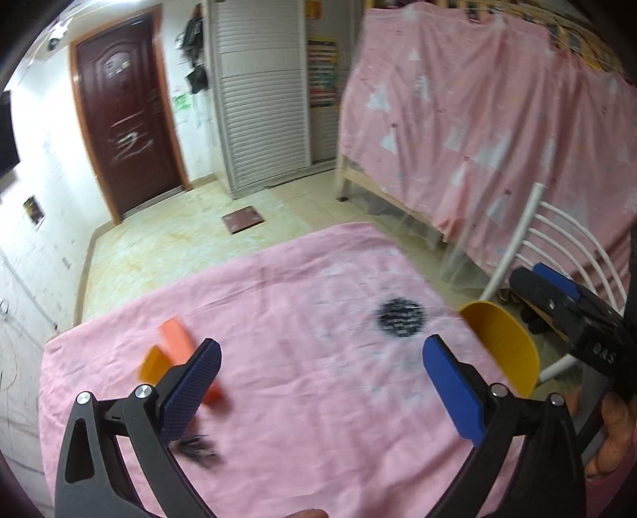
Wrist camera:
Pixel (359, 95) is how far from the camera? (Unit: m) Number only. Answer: 1.240
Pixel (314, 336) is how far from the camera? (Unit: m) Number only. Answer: 0.231
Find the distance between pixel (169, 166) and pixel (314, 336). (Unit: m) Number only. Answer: 2.509
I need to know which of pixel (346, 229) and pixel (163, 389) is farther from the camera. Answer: pixel (346, 229)
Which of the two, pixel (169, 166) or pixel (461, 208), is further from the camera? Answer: pixel (169, 166)
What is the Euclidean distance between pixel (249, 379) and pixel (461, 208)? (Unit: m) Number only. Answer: 1.167
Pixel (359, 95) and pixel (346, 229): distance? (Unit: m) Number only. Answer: 1.408
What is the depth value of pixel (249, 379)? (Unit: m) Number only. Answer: 0.200
